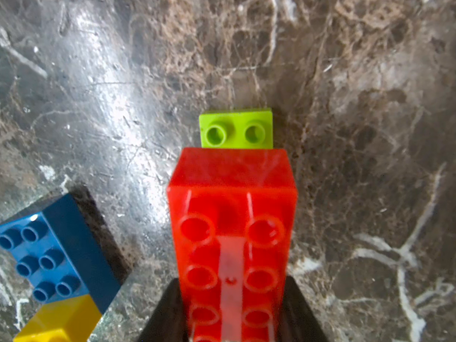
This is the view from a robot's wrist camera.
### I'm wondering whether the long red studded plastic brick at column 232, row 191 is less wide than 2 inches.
Yes

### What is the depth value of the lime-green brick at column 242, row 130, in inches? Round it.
4

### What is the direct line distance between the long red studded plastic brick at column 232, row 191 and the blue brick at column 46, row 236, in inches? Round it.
5

